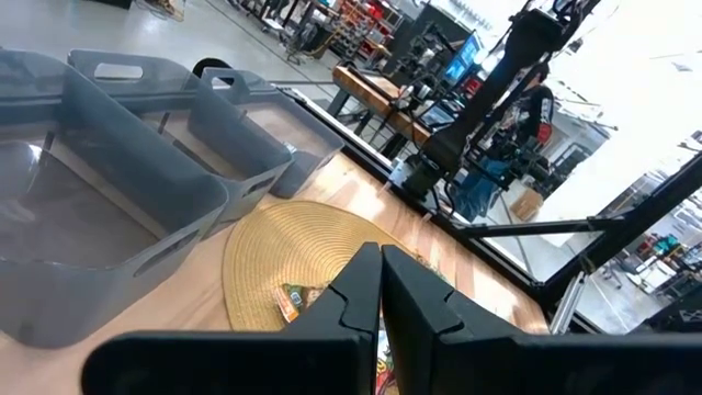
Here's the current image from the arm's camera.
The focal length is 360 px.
Am I right that the spot at pixel 417,373 is closer to the camera than the bins at pixel 100,187, or not?

Yes.

Work out how far the mat at pixel 280,258 is from the camera's viewpoint.

~38.9cm.

Find the depth of the spot at pixel 178,65.

~44.4cm.

In terms of depth, which comes first from the camera: the spot at pixel 647,42 or the spot at pixel 126,198?

The spot at pixel 126,198.

For this image, determine the depth of the spot at pixel 684,104.

~363.2cm.

Length of the straight line joining the spot at pixel 609,37 and the bins at pixel 100,187?

~481.0cm.

Need depth of the spot at pixel 17,226 from the camera.

~24.9cm.

